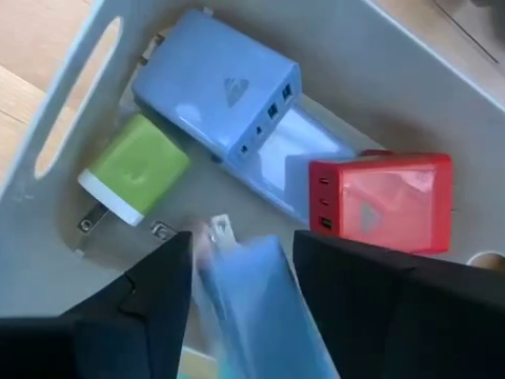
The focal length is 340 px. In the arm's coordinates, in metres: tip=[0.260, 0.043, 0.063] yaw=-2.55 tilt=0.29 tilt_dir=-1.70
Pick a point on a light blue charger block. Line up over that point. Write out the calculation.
Light blue charger block: at (255, 290)
Going straight down, the gripper lands at: (248, 246)
Gap right in the picture ~ -0.003 m
Gap up in the picture ~ -0.008 m
Picture right, in the arm's axes = (cos(yaw), sin(yaw)) = (cos(-2.55), sin(-2.55)) = (-0.830, -0.558)
Picture up, in the arm's axes = (-sin(yaw), cos(yaw)) = (0.558, -0.830)
Move = gap right * picture right + gap up * picture up = -0.003 * (-0.830, -0.558) + (-0.008) * (0.558, -0.830) = (-0.002, 0.008) m
New position = tip + move = (0.260, 0.043) + (-0.002, 0.008) = (0.258, 0.051) m
Length of the move = sqrt((-0.002)**2 + 0.008**2) = 0.008 m
Already lined up (within 0.02 m)? 0.008 < 0.02, so yes
